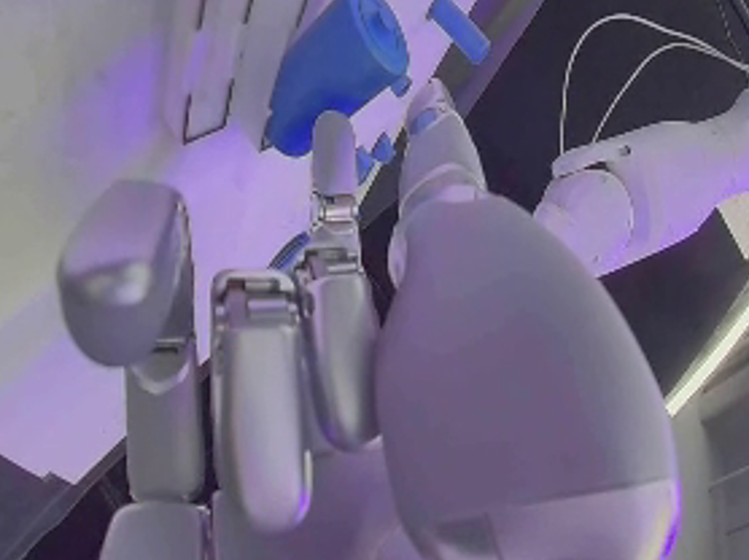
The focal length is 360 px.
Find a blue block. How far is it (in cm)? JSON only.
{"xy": [356, 49], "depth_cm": 11.1}
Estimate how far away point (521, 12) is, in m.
0.507
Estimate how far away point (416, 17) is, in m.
0.214
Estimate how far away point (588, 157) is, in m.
0.330
